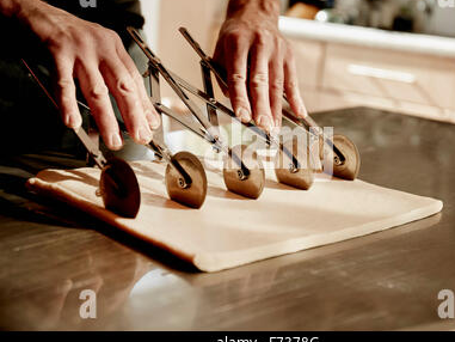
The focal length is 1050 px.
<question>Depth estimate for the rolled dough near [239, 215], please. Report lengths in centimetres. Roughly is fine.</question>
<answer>I'd estimate 88 cm.</answer>
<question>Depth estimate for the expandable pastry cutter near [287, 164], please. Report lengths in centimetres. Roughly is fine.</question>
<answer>I'd estimate 97 cm.</answer>
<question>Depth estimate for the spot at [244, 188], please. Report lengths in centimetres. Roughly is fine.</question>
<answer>I'd estimate 93 cm.</answer>
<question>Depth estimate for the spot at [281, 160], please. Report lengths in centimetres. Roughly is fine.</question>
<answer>I'd estimate 98 cm.</answer>
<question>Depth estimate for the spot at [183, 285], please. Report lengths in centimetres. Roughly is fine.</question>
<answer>I'd estimate 76 cm.</answer>
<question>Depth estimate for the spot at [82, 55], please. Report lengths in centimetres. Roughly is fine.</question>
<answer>I'd estimate 89 cm.</answer>
